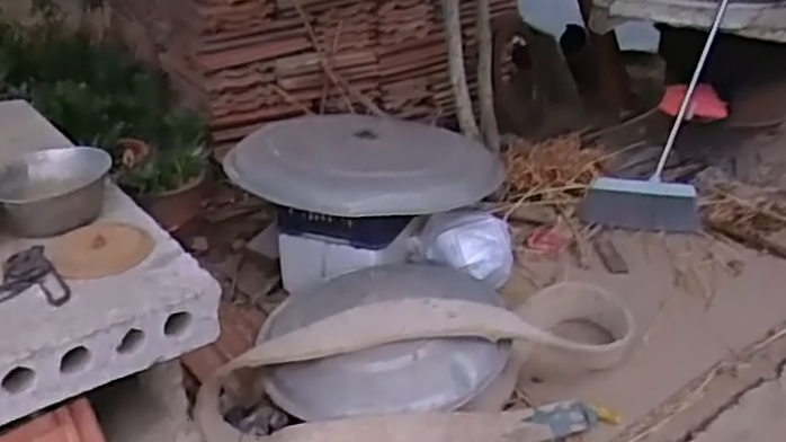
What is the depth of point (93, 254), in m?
1.03
